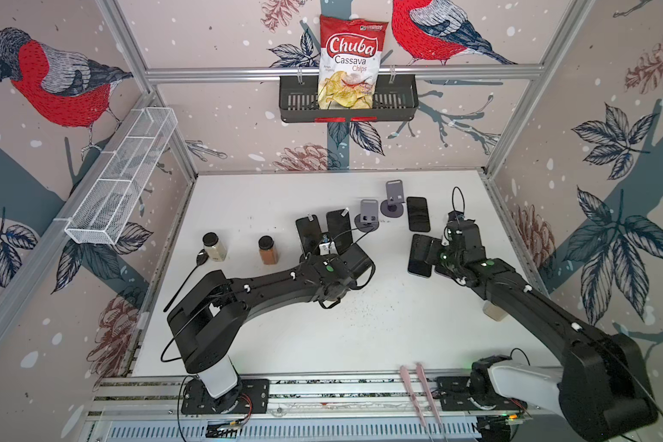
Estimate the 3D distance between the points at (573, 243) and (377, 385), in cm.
65.4
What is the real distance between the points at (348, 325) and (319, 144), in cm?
66.0
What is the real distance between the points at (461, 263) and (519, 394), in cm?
25.2
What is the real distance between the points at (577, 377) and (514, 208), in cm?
81.5
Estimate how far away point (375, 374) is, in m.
0.790
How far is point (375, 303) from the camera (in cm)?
89.9
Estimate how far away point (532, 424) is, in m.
0.701
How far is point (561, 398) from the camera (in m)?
0.451
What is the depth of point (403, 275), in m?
0.954
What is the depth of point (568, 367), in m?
0.430
